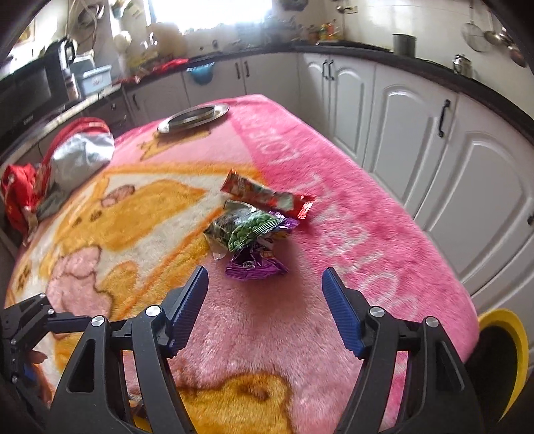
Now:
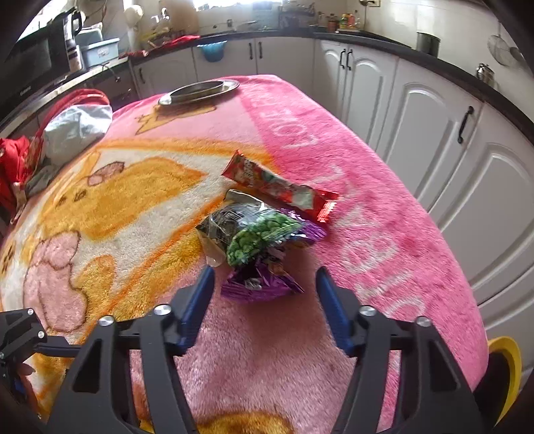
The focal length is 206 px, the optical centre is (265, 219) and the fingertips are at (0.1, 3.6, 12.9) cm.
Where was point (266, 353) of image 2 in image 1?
[263, 321]
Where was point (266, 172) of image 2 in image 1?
[255, 185]
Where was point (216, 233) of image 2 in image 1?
[219, 233]
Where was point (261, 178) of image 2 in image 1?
[252, 190]
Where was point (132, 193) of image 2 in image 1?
[146, 210]
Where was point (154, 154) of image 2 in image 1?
[161, 177]
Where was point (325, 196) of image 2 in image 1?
[304, 199]
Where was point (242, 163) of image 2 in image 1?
[235, 179]
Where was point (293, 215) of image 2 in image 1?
[278, 215]
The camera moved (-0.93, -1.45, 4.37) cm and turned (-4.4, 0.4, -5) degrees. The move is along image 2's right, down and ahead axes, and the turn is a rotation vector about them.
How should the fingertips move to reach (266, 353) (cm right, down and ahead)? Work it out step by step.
Match in image 1: (263, 321)
Lens distortion: too large to triangulate
Depth by eye ≈ 10.5 cm
Right of the camera ≈ 0.1 cm
Down from the camera ≈ 8.1 cm
From the fingertips = (right, down, depth) - fingertips = (0.1, 8.1, 10.5) - (0.1, 3.6, 12.9) = (0.0, 4.5, -2.4) cm
Would the fingertips close on that exact spot? no
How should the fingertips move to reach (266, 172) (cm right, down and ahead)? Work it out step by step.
Match in image 1: (255, 185)
Lens distortion: small
Corrected for the turn = (255, 185) rotated by (4.4, -0.4, 5) degrees = (257, 168)
Disparity in x = 257 - 266 = -9 px, too small to triangulate
Depth by eye ≈ 17.1 cm
Right of the camera = (x - centre x) × depth / focal length = (266 - 265) × 17.1 / 206 = 0.1 cm
Down from the camera = (y - centre y) × depth / focal length = (172 - 219) × 17.1 / 206 = -3.9 cm
From the fingertips = (right, down, depth) - fingertips = (0.1, -3.9, 17.1) - (0.1, 3.6, 12.9) = (0.0, -7.5, 4.2) cm
Would the fingertips close on that exact spot? no
